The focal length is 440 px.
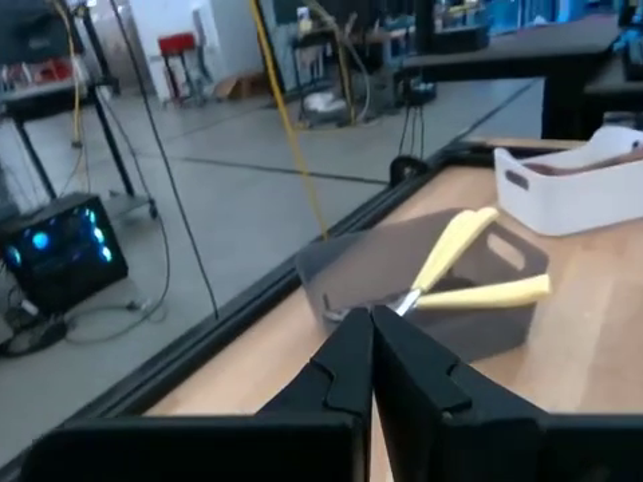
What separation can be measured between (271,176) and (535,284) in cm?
342.4

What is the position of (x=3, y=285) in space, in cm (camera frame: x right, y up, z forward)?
(-163.6, -23.1, 222.0)

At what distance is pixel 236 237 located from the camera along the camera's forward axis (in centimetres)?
269.4

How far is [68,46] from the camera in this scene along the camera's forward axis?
274.9 centimetres

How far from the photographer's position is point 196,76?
6070mm

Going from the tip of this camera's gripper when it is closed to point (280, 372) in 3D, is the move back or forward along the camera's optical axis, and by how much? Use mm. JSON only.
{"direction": "forward", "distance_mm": 286}

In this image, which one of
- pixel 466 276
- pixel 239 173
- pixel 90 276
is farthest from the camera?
pixel 239 173

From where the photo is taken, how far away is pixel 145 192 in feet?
11.83

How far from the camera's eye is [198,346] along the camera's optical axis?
1.379 ft

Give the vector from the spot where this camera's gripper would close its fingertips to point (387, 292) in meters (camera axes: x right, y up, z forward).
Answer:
(0.060, -0.035, 0.355)

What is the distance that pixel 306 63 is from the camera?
524.6 cm

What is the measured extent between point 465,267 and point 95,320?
82.38 inches

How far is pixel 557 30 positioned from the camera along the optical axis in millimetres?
1160

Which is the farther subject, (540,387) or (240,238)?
(240,238)

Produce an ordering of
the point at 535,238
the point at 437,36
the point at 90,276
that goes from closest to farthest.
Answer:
1. the point at 535,238
2. the point at 437,36
3. the point at 90,276

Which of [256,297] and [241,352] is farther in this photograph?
[256,297]

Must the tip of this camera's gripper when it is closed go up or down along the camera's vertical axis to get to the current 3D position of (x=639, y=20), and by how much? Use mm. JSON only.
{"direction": "up", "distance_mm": 260}

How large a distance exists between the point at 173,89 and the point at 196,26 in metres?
0.89

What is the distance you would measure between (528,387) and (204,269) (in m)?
2.21

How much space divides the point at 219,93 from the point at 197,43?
685 millimetres

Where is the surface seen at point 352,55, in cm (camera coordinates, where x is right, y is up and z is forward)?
(33.9, 199.6, 467.3)

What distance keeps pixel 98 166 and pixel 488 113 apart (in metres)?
3.73

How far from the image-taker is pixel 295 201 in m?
3.09

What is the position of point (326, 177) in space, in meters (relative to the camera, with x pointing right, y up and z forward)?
(0.037, 0.500, 3.429)

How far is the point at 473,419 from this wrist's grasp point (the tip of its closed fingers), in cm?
5.5

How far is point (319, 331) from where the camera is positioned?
1.434ft

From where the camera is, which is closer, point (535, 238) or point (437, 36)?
point (535, 238)
